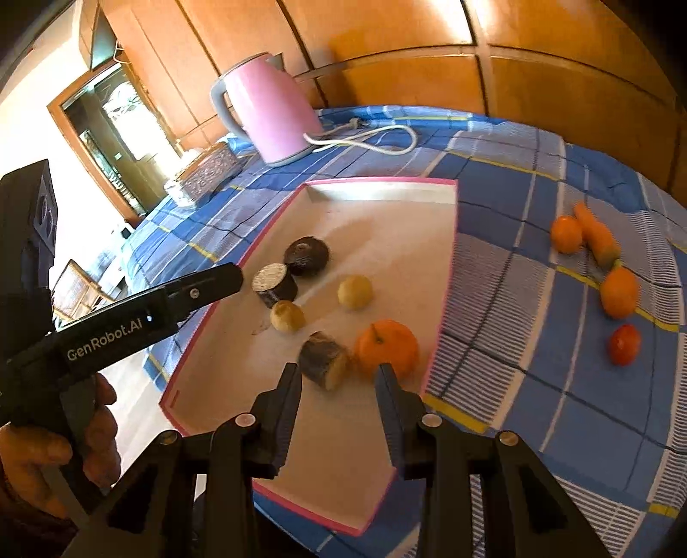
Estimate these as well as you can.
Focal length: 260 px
Depth to the surface at (527, 162), please. In inches, please. Number only.
9.8
how far past the surface at (498, 289) is the surface at (369, 258), depth-wise
In inches, please. Number only.
2.3
Distance of the surface at (162, 238) from the lens in inches? Number only.
20.4
delta depth the surface at (384, 280) vs the surface at (301, 413) in inches? Number only.
1.8
